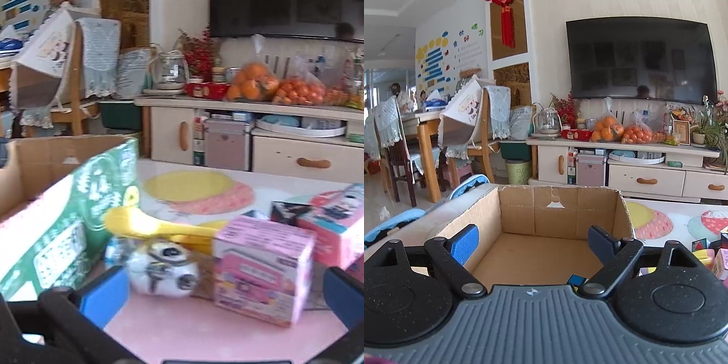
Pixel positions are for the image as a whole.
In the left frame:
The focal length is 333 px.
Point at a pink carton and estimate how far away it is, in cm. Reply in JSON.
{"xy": [262, 274], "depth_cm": 23.0}
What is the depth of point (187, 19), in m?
1.579
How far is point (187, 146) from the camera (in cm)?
151.8
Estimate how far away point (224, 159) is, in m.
1.448
